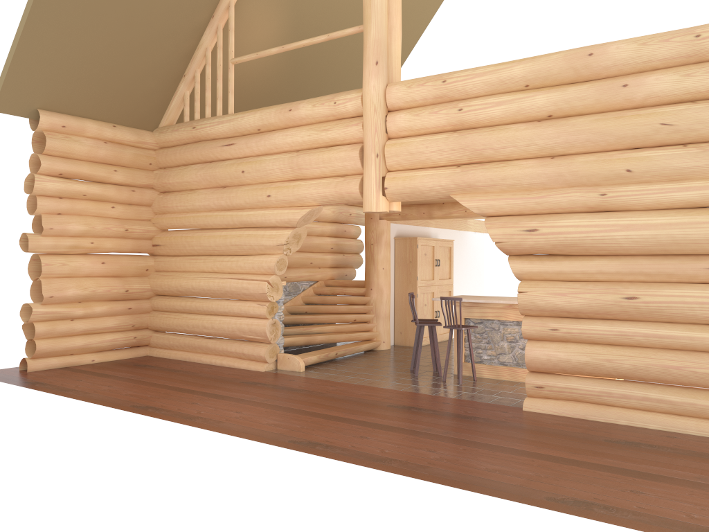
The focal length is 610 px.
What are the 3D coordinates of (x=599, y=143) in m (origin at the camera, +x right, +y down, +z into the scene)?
(2.92, -1.47, 7.33)

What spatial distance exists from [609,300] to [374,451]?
10.9 feet

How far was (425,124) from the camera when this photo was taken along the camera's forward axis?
8692mm

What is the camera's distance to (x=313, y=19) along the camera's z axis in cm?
1286

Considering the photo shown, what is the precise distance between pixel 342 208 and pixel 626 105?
7.65 m

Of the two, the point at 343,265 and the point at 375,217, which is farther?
the point at 343,265

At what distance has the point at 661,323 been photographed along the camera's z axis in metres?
6.98

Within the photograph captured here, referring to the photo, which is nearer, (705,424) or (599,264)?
(705,424)

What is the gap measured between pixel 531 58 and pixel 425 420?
472 centimetres

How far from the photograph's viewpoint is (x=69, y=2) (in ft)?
30.9

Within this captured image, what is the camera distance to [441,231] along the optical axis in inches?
617

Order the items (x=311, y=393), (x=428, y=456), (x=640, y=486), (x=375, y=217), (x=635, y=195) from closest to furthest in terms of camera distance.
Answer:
(x=640, y=486)
(x=428, y=456)
(x=635, y=195)
(x=311, y=393)
(x=375, y=217)

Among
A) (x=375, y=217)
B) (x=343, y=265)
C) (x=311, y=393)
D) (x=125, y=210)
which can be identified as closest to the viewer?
(x=311, y=393)

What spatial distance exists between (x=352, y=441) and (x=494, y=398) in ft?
9.20

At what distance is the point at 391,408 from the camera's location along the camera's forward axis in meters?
7.79

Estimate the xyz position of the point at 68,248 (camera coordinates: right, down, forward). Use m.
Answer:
(-4.99, -0.31, 10.73)

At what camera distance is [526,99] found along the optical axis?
7.85m

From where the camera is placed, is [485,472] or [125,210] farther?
[125,210]

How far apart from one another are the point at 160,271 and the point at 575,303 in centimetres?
804

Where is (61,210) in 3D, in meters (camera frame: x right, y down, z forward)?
(-5.04, -0.96, 10.58)

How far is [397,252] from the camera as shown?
13.7 m

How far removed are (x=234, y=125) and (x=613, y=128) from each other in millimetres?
6351

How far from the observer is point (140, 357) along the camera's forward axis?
38.6 feet
